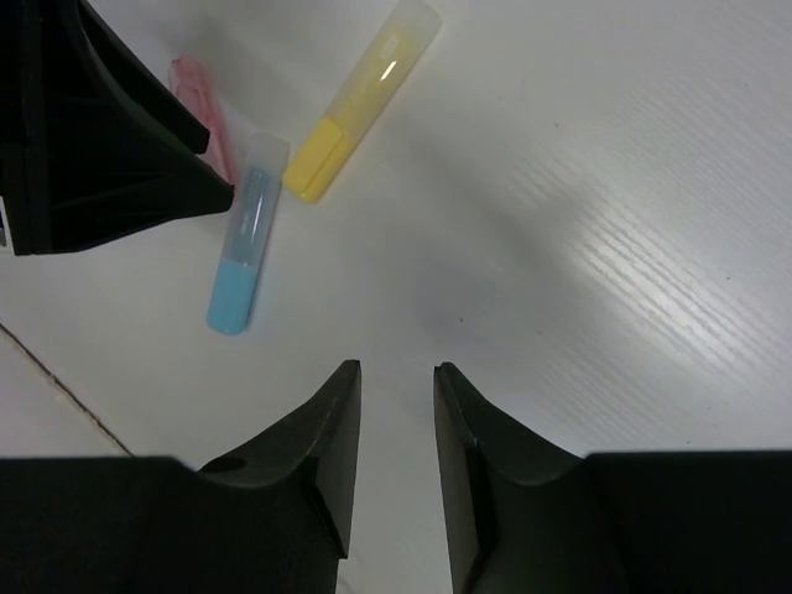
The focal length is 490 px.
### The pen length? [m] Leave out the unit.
0.117

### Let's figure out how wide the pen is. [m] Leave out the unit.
0.026

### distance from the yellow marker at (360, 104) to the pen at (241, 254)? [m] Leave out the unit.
0.107

